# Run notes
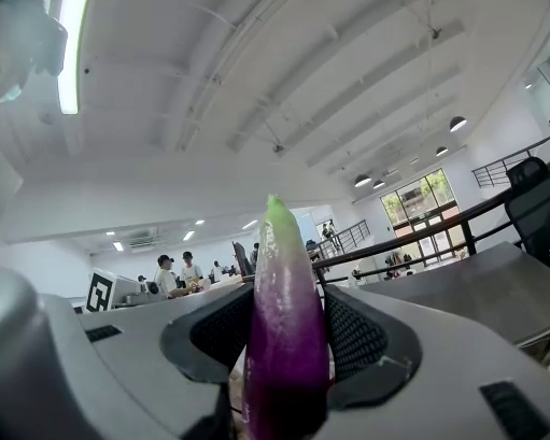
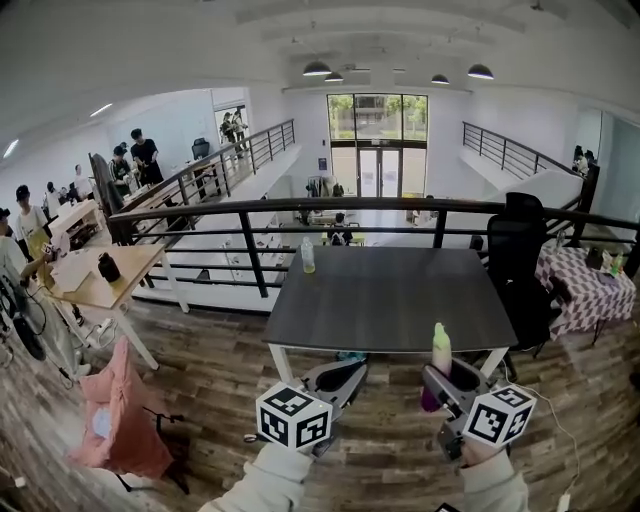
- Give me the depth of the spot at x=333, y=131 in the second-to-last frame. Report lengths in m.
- ~4.13 metres
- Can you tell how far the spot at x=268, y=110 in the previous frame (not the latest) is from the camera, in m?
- ~2.59 metres
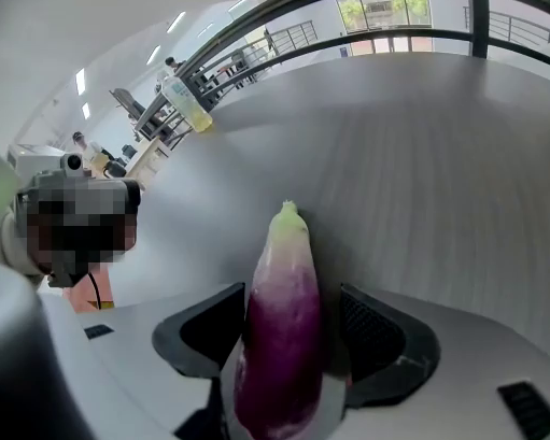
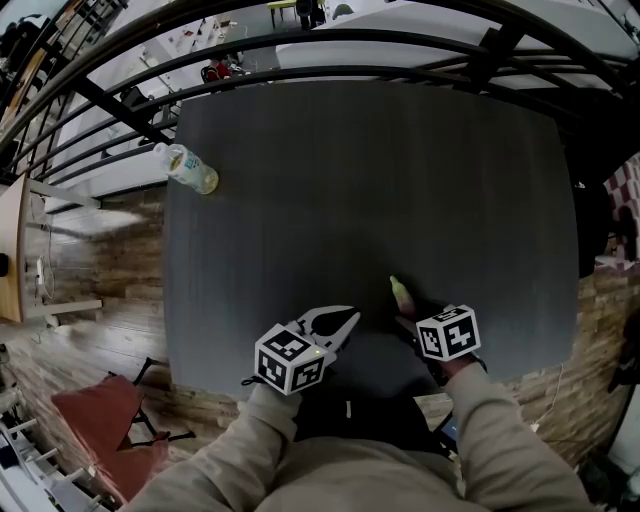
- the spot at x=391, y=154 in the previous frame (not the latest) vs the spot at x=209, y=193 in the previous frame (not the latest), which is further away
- the spot at x=209, y=193 in the previous frame (not the latest)
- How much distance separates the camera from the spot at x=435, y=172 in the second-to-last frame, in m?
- ~0.10 metres
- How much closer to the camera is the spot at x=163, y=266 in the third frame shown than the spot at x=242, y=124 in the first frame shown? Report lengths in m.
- 2.70 metres
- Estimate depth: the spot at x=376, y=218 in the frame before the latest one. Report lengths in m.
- ~0.11 metres
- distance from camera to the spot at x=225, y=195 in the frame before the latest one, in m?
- ~0.21 metres
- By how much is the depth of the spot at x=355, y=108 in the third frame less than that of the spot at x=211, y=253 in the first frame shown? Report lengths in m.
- 6.70 metres
